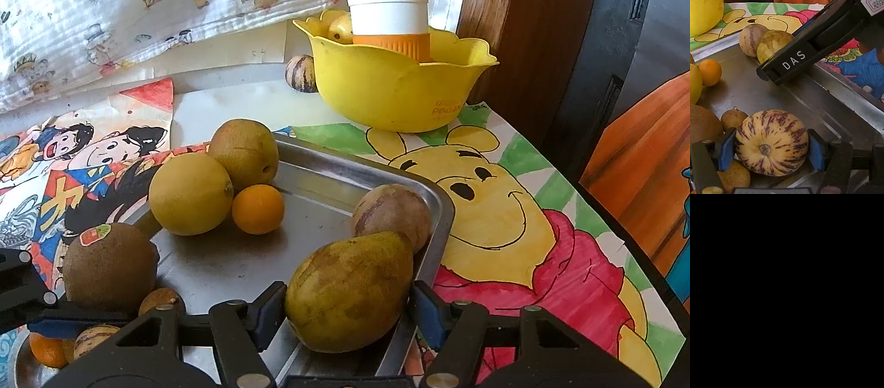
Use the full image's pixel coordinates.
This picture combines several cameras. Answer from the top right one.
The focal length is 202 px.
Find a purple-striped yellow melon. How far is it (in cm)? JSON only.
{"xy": [771, 141], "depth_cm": 12.1}
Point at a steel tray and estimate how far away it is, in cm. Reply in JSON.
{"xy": [851, 102], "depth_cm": 19.3}
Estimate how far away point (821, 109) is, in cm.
19.8
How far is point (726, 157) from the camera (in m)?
0.108
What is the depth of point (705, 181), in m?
0.066
